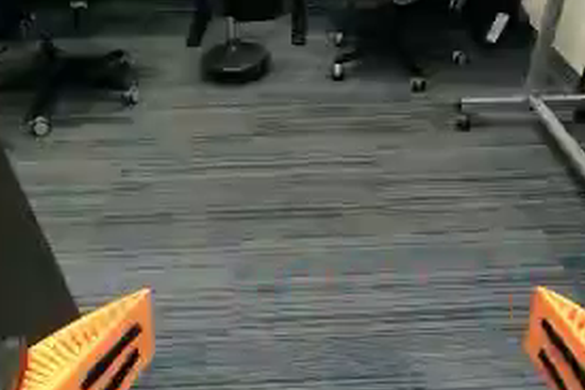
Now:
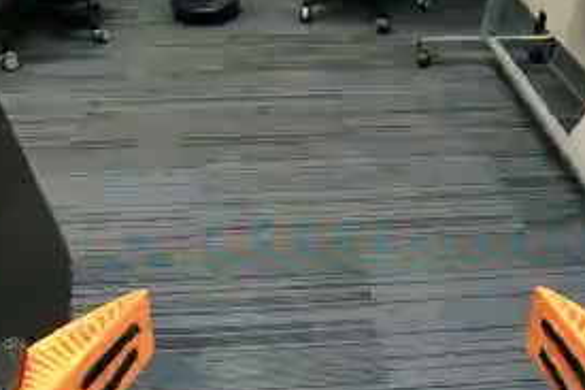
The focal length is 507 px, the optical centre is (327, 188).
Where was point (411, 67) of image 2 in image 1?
[450, 129]
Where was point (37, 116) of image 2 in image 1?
[67, 184]
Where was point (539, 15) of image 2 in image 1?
[583, 72]
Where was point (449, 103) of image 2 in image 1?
[494, 169]
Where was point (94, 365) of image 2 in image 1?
on the gripper
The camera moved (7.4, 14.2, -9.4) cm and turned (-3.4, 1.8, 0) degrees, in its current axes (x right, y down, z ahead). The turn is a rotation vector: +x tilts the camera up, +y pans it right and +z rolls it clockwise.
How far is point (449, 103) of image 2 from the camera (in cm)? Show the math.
Match in image 1: (494, 169)
Lens distortion: small
With the camera's turn undone = (494, 169) rotated by (3.4, -1.8, 0) degrees = (477, 139)
Parallax in y = 139 - 103 = 36 px
Pixels from centre = 139 - 188 = -49 px
Depth = (focal length × move down - pixels from centre × move ahead) / parallax = (507 × 14.2 - (-49) × (-9.4)) / 36 = (7199.4 - 460.6) / 36 = 6738.8 / 36 = 187.2 cm
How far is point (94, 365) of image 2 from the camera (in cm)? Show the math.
Match in image 1: it moves with the camera, so can't triangulate
Estimated depth ≈ 15.2 cm
